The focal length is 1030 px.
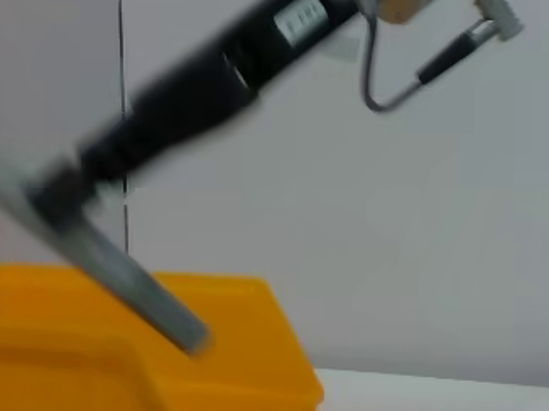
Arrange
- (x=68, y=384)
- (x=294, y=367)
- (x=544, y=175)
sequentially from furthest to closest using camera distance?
(x=544, y=175)
(x=294, y=367)
(x=68, y=384)

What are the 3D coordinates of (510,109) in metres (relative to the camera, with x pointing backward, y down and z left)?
(-0.793, -0.075, -0.183)

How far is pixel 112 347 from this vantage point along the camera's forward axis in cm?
44.3

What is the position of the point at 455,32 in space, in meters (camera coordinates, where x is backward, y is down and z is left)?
(-0.804, -0.136, -0.142)

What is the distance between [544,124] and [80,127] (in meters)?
0.37

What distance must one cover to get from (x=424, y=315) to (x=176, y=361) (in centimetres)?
29.9

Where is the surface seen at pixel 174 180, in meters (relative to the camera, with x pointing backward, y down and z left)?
(-0.890, -0.022, 0.086)

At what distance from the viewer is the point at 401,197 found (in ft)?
2.71

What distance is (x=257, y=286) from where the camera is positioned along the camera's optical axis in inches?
21.96

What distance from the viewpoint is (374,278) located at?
837 millimetres

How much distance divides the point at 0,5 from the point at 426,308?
0.40 meters

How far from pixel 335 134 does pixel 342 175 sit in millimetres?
34

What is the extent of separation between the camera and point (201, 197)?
0.88 metres

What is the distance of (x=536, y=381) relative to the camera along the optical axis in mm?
799

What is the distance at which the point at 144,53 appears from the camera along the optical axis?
88.9 centimetres

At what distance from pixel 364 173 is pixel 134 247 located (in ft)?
0.72

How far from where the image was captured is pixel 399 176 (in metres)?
0.82

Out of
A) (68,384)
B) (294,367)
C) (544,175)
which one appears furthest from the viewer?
(544,175)

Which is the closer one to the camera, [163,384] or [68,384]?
[68,384]

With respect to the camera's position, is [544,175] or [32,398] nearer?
[32,398]

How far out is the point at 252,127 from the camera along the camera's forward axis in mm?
864

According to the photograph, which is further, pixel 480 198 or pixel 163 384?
pixel 480 198

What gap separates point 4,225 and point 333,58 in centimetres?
29.3
